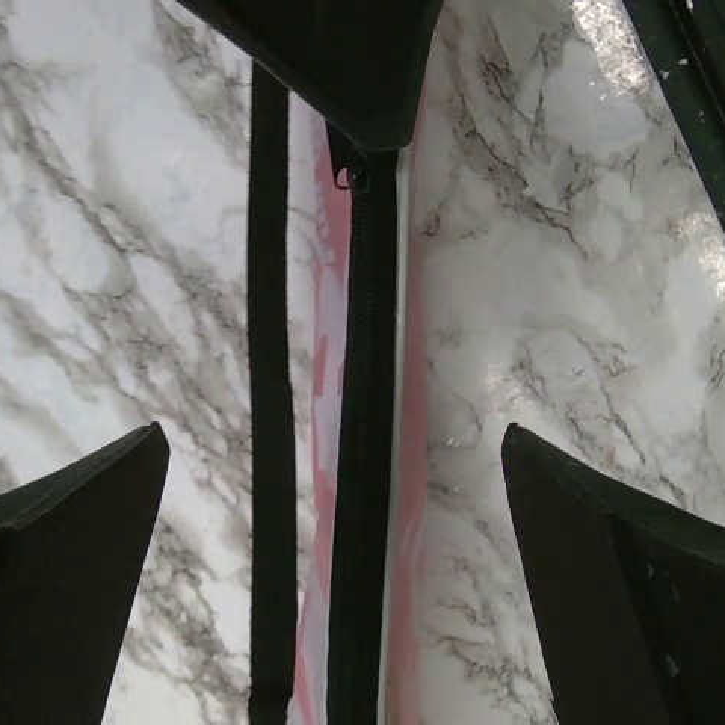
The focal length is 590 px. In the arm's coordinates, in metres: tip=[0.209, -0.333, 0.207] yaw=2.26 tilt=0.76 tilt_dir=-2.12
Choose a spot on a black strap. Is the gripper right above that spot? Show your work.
Black strap: at (269, 151)
Where the gripper would land: (449, 348)
Error right in the image ≈ -0.097 m
Error up in the image ≈ 0.107 m
Image right, in the arm's axes = (cos(yaw), sin(yaw)) = (cos(2.26), sin(2.26)) = (-0.636, 0.772)
Image up, in the arm's axes = (-sin(yaw), cos(yaw)) = (-0.772, -0.636)
Move = error right × image right + error up × image up = -0.097 × (-0.636, 0.772) + 0.107 × (-0.772, -0.636) = (-0.021, -0.143) m
Target = tip + move = (0.209, -0.333) + (-0.021, -0.143) = (0.188, -0.476) m
Length of the move = √((-0.021)² + (-0.143)²) = 0.145 m
Lined up (within 0.02 m)? 0.145 ≥ 0.02, so no
